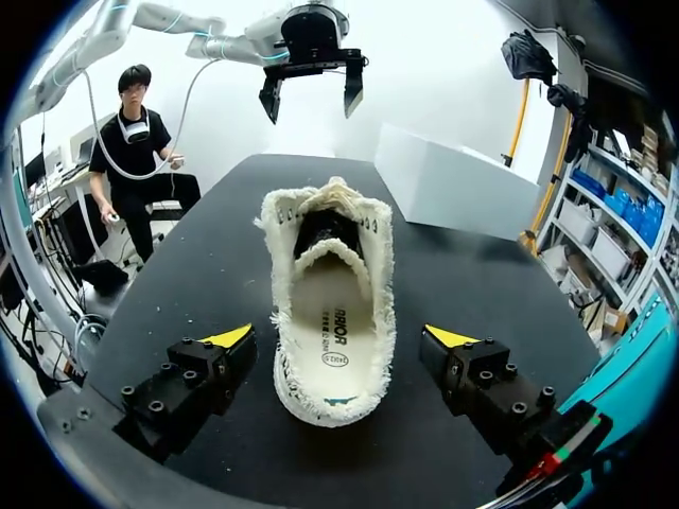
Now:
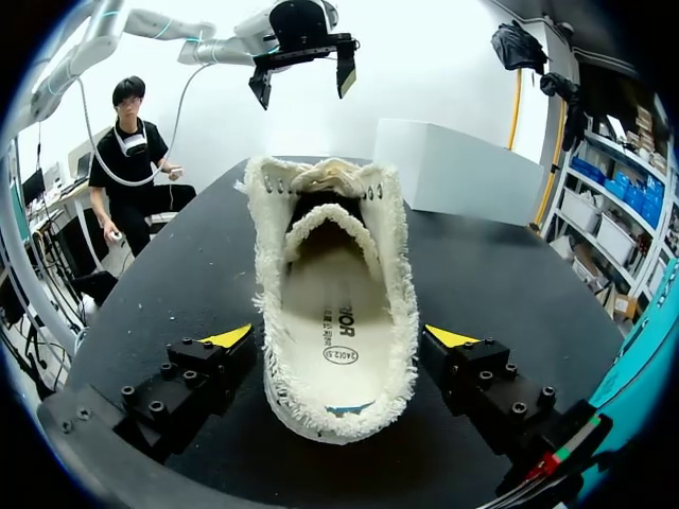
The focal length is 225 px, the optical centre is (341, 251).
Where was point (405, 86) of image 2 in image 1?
[411, 89]
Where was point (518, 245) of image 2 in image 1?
[507, 261]
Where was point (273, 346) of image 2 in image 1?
[286, 354]
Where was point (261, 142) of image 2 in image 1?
[266, 137]
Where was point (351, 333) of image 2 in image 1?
[344, 342]
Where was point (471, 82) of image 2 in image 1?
[477, 88]
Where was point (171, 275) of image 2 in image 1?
[184, 278]
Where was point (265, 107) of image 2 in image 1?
[274, 122]
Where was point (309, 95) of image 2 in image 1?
[315, 94]
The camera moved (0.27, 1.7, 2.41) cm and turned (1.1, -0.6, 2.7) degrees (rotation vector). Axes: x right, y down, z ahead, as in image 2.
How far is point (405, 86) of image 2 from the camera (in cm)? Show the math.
Match in image 1: (411, 89)
Lens distortion: too large to triangulate
Depth ≈ 118.2 cm
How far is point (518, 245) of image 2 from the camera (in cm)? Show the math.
Match in image 1: (507, 261)
Lens distortion: too large to triangulate
Depth ≈ 28.1 cm
